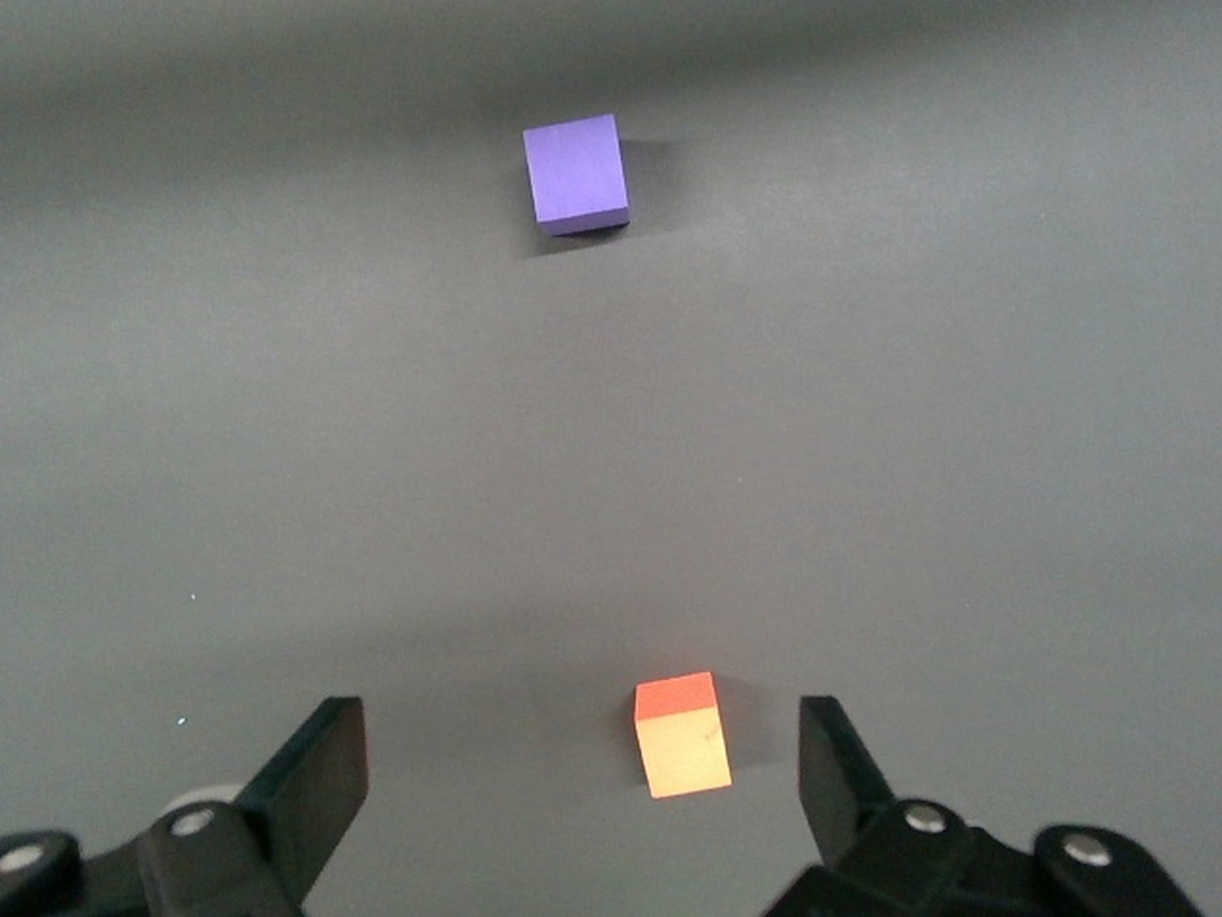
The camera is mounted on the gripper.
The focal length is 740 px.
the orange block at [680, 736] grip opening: 6.3 cm.
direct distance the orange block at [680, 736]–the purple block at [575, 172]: 40.5 cm.
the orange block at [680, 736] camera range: 54.2 cm.
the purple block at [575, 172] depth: 49.4 cm.
